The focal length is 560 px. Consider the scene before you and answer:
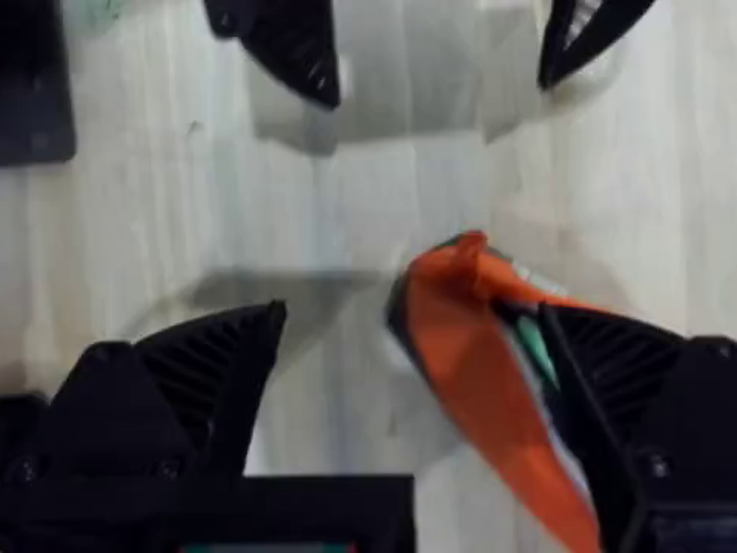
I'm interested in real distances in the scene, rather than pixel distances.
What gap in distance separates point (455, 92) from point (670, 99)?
0.150 metres

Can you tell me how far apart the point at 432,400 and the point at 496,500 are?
0.264 ft

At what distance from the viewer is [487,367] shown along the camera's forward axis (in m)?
0.294

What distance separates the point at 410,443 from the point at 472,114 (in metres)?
0.214

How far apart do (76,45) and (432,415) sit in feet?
1.001

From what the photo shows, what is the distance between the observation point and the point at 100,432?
5.05 inches

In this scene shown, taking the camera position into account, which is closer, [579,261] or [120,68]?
[120,68]

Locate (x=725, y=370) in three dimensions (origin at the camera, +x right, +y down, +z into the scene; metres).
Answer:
(0.087, 0.023, 0.132)

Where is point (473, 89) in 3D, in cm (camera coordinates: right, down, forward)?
(6.7, -11.9, 35.3)

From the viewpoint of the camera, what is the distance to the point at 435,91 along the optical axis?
1.152 feet

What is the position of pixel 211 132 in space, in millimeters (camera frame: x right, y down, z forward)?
(-93, -86, 340)

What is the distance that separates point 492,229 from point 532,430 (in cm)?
13.2

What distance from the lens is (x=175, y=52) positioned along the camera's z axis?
13.24 inches

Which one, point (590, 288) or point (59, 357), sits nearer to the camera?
point (59, 357)

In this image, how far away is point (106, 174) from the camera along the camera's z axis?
336mm

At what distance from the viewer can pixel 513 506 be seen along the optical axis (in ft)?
1.203

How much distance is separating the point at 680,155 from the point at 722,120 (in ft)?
0.133

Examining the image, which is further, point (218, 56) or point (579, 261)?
point (579, 261)

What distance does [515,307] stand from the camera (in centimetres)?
27.0

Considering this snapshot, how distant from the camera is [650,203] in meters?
0.368

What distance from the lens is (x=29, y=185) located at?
33.3 centimetres
